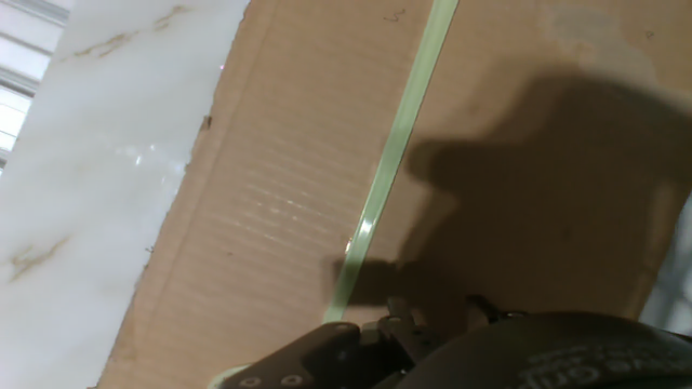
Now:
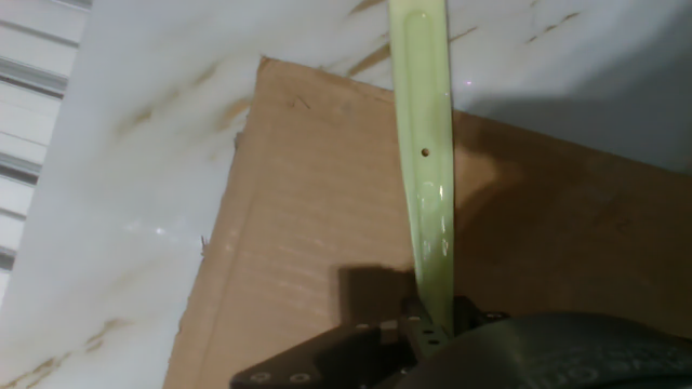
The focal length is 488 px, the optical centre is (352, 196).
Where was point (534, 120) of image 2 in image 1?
out of view
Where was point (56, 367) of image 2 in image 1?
[128, 39]
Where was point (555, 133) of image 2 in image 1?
out of view
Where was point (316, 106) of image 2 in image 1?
out of view
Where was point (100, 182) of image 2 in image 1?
out of view
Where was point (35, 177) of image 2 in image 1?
out of view
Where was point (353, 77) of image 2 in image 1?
out of view
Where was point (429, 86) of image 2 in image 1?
out of view
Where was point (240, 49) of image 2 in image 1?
out of view
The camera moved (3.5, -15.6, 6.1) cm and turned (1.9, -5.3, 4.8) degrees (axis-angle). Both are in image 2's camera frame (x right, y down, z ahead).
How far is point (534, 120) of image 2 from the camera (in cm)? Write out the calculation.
In image 1: out of view, so can't triangulate
Estimated depth ~ 23.3 cm
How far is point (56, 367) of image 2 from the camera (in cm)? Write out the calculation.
In image 1: (128, 39)
Lens distortion: small
With the camera's turn undone = (128, 39) rotated by (-1.9, 5.3, -4.8) degrees = (171, 79)
Disparity in y = 79 - 367 = -288 px
Pixels from centre = 79 - 196 = -117 px
Depth = (focal length * move down - pixels from centre * move ahead) / disparity = (488 * (-15.6) - (-117) * 6.1) / (-288) = (-7612.8 - (-713.7)) / (-288) = -6899.1 / (-288) = 24.0 cm
